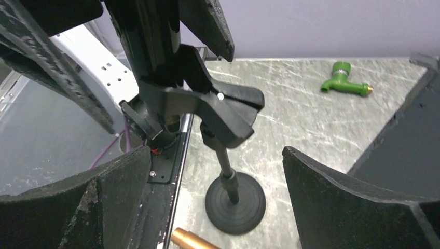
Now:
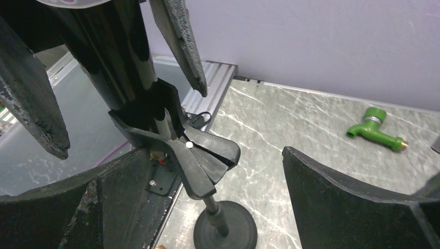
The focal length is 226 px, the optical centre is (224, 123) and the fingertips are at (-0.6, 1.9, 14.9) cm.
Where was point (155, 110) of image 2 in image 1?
[178, 74]
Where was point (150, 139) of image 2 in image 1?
[182, 98]
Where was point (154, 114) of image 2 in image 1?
[177, 78]
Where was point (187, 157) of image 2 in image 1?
[223, 107]
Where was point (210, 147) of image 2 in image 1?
[238, 95]
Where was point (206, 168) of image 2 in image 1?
[240, 114]
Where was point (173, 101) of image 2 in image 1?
[196, 62]
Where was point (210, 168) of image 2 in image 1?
[244, 113]
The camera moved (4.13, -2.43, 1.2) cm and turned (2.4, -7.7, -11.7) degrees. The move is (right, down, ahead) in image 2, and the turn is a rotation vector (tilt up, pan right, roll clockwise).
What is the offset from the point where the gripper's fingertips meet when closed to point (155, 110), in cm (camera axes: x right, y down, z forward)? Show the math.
In image 1: (178, 74)
Lens distortion: small
With the camera's turn undone = (178, 74) rotated by (-2.4, 7.7, 11.7) degrees = (219, 79)
Parallax in x = 219 - 155 = 64 px
Pixels from centre = 219 - 224 = -5 px
Depth = (focal length · move right - pixels from centre · move ahead) / parallax = (226 · 4.13 - (-5) · 1.2) / 64 = (933.38 - (-6)) / 64 = 939.38 / 64 = 14.7 cm
Right of the camera = (x - centre x) · depth / focal length = (155 - 224) · 14.7 / 226 = -4.5 cm
Down from the camera = (y - centre y) · depth / focal length = (110 - 123) · 14.7 / 226 = -0.8 cm
From the fingertips = (right, down, depth) - fingertips = (-4.5, -0.8, 14.7) - (-0.6, 1.9, 14.9) = (-3.9, -2.7, -0.2) cm
Between the fingers? no
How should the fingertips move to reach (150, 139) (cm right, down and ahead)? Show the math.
In image 1: (182, 98)
Lens distortion: small
With the camera's turn undone = (182, 98) rotated by (-2.4, 7.7, 11.7) degrees = (218, 103)
Parallax in x = 218 - 150 = 68 px
Pixels from centre = 218 - 224 = -6 px
Depth = (focal length · move right - pixels from centre · move ahead) / parallax = (226 · 4.13 - (-6) · 1.2) / 68 = (933.38 - (-7.2)) / 68 = 940.58 / 68 = 13.8 cm
Right of the camera = (x - centre x) · depth / focal length = (150 - 224) · 13.8 / 226 = -4.5 cm
Down from the camera = (y - centre y) · depth / focal length = (139 - 123) · 13.8 / 226 = 1.0 cm
From the fingertips = (right, down, depth) - fingertips = (-4.5, 1.0, 13.8) - (-0.6, 1.9, 14.9) = (-3.9, -0.9, -1.1) cm
Between the fingers? maybe
